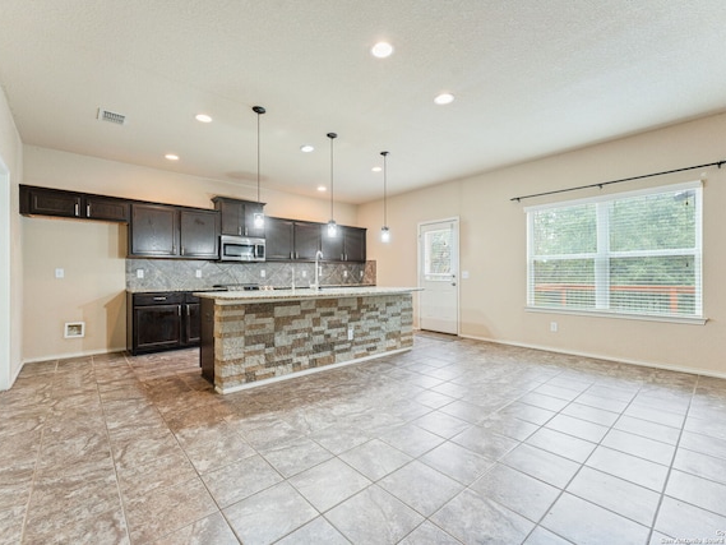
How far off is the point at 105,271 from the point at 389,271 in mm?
4858

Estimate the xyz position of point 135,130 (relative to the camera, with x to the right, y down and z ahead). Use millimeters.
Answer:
(-2551, -1592, 3845)

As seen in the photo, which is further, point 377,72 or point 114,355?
point 114,355

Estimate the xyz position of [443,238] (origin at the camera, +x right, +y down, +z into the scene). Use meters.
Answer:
(1.47, -0.63, 6.27)

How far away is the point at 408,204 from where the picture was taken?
22.5 feet

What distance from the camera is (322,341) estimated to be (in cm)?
393

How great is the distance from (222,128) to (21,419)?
124 inches

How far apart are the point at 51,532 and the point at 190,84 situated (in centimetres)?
311

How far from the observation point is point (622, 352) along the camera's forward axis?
166 inches

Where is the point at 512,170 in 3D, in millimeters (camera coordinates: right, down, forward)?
(2282, -1558, 5250)

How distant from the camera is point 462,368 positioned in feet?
13.1

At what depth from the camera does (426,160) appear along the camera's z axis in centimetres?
495

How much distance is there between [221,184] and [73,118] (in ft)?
7.84

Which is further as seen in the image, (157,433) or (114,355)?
(114,355)

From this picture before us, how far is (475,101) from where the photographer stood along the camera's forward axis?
3262 millimetres

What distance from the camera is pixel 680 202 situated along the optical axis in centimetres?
384

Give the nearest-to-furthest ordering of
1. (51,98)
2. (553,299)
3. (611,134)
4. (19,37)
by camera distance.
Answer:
1. (19,37)
2. (51,98)
3. (611,134)
4. (553,299)

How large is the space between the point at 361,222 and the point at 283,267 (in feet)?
7.29

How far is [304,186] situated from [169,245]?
8.28 ft

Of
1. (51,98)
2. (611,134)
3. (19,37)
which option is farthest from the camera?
(611,134)

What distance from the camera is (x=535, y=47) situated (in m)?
2.49

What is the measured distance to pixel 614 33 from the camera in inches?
93.1
